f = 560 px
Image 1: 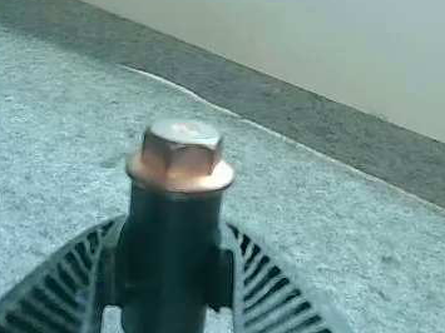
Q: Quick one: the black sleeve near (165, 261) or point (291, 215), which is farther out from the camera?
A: Point (291, 215)
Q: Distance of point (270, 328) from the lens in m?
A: 0.094 m
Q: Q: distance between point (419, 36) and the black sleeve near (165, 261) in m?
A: 0.404 m
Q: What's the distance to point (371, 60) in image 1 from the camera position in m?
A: 0.489 m
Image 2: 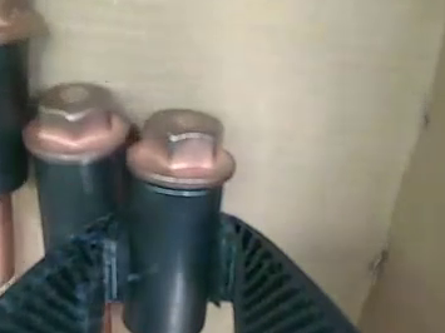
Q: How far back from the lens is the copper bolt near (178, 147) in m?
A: 0.103 m
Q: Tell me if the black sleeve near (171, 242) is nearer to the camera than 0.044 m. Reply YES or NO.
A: NO
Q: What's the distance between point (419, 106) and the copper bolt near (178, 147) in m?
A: 0.053 m
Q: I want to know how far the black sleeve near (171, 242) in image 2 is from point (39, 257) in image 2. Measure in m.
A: 0.047 m
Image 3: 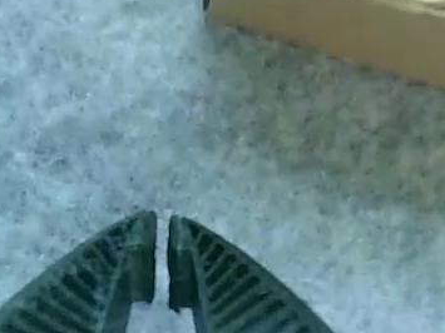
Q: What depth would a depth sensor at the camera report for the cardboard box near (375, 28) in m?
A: 0.113 m
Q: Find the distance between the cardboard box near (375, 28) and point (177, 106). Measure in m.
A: 0.051 m
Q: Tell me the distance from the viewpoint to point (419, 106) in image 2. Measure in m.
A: 0.120 m
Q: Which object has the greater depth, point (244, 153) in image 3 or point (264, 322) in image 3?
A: Point (244, 153) in image 3
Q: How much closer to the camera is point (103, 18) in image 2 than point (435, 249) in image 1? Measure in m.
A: 0.244 m
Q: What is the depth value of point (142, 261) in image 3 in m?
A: 0.116 m
